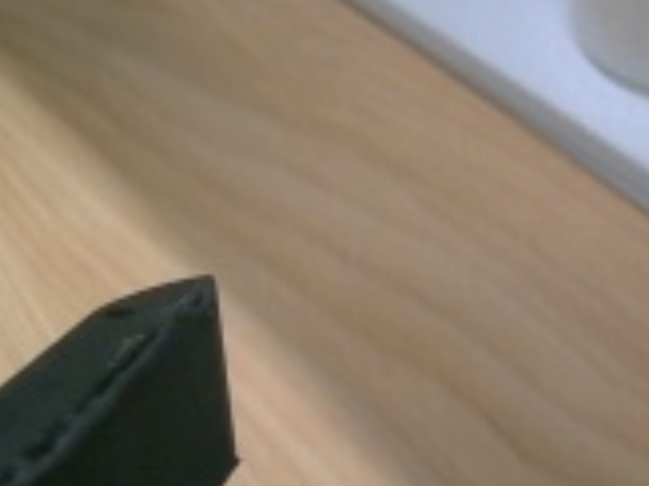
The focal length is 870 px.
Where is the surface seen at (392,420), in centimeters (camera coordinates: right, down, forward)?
(1.5, 3.8, 18.9)

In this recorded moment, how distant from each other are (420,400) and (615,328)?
48 millimetres

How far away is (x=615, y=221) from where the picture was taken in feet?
0.699

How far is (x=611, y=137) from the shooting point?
213mm

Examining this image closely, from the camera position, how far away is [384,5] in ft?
0.889

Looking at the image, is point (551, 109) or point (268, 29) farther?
point (268, 29)

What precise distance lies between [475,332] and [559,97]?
7.1 centimetres

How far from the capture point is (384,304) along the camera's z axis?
209 millimetres

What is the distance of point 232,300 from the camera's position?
0.218 meters

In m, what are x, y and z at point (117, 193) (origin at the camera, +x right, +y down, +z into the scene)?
(-0.053, -0.013, 0.248)

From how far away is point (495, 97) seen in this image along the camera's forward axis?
246mm

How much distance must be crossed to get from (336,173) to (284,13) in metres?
0.077

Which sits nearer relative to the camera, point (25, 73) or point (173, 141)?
point (173, 141)

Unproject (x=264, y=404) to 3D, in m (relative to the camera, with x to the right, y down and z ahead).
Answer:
(-0.012, 0.035, 0.197)

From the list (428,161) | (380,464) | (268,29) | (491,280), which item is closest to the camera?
(380,464)

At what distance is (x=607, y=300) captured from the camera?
0.649ft

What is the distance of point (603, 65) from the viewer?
224 mm

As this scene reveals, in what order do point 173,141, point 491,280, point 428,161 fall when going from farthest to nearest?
point 173,141 → point 428,161 → point 491,280

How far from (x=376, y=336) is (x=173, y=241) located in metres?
0.061

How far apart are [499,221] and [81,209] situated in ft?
0.359

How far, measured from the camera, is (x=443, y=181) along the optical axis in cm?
23.2

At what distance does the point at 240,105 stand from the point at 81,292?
7.2 cm

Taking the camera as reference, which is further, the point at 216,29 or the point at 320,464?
the point at 216,29
